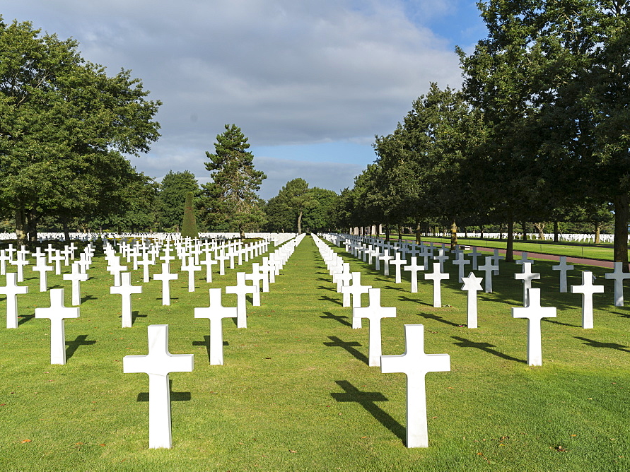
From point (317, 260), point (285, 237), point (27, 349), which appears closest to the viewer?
point (27, 349)

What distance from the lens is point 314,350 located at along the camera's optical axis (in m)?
8.04

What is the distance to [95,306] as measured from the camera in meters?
12.8

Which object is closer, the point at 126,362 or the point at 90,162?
the point at 126,362

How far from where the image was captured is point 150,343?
4.46 m

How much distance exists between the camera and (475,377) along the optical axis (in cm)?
659

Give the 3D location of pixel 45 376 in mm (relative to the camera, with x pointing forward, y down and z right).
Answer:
(6646, 1789, -3434)

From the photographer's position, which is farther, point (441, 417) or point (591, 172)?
point (591, 172)

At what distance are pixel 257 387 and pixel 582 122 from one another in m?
14.1

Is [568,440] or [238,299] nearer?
[568,440]

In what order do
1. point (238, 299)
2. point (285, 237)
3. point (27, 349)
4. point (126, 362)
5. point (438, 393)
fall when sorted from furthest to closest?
1. point (285, 237)
2. point (238, 299)
3. point (27, 349)
4. point (438, 393)
5. point (126, 362)

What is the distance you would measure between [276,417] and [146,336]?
4.61 meters

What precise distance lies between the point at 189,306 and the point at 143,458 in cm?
860

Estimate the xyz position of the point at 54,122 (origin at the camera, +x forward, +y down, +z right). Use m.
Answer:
(30.96, -6.74, -15.45)

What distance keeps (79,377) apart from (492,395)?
4997 millimetres

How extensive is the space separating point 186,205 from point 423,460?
75207 mm

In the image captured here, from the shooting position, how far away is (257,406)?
18.1 feet

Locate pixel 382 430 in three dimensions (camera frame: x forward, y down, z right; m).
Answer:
(4.89, 1.81, 0.62)

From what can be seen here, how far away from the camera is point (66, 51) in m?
36.2

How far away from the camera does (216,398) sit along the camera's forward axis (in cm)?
579

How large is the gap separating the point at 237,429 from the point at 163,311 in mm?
7518

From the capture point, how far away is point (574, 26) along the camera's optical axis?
18.8 meters

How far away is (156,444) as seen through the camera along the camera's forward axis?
4.44 m
